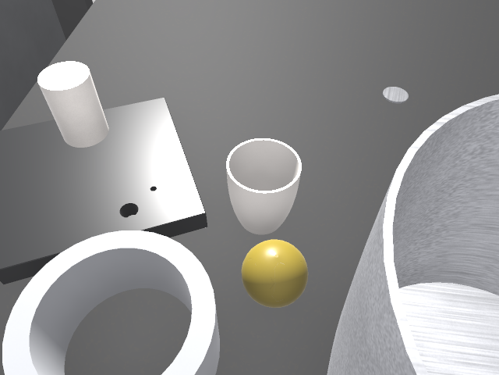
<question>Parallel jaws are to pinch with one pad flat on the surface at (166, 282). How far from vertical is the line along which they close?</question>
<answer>roughly 90°</answer>
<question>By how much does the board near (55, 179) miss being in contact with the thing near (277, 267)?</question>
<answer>roughly 0.045 metres</answer>
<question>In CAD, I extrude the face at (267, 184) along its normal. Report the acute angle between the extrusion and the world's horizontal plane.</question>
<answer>roughly 13°</answer>
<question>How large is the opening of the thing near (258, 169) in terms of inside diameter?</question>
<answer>roughly 0.043 metres</answer>
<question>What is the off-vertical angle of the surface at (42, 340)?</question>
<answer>roughly 0°</answer>
